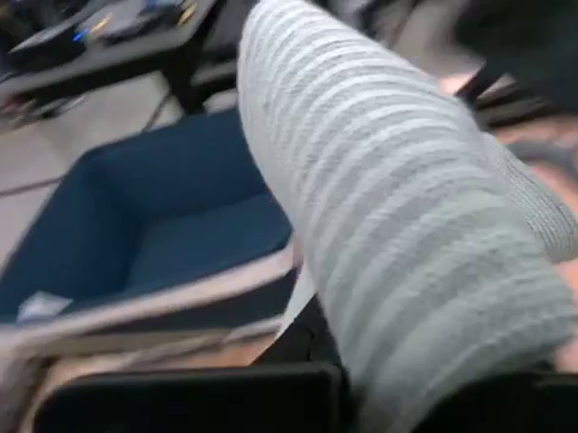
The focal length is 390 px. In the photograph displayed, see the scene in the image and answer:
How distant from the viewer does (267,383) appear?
1.40 inches

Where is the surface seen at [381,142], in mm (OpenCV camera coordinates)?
(18, -14, 74)

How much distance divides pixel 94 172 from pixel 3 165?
3558mm

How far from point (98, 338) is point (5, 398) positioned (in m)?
0.198

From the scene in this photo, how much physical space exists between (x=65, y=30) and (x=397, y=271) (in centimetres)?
102.6

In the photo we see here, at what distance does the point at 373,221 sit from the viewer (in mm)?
69

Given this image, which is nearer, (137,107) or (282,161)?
(282,161)

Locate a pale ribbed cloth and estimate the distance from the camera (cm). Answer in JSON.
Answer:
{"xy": [420, 241], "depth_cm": 6.3}

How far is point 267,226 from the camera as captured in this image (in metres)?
0.507

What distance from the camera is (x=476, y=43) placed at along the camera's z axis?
0.118 m

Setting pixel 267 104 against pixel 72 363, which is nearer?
pixel 267 104

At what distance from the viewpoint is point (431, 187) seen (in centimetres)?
6.6

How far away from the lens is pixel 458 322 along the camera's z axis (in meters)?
0.055

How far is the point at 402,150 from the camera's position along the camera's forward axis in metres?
0.072

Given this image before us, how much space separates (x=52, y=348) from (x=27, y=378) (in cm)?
16.8

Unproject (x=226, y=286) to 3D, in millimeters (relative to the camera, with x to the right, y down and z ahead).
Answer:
(-47, 54, 307)

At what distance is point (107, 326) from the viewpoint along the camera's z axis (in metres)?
0.319

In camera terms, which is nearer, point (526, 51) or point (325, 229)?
point (325, 229)
